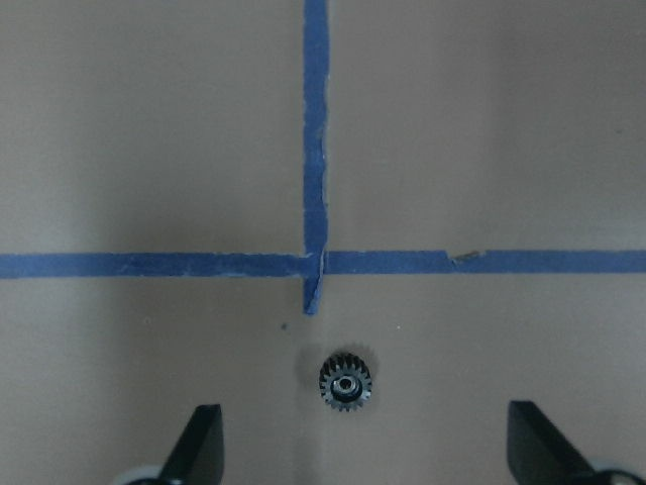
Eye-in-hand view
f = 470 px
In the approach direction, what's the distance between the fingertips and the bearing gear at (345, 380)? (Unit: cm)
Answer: 3.8 cm
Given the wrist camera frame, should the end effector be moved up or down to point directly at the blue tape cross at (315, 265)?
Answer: up
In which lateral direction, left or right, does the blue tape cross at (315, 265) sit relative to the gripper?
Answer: left
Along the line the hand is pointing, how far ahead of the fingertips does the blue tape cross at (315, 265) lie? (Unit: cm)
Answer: 4.0 cm
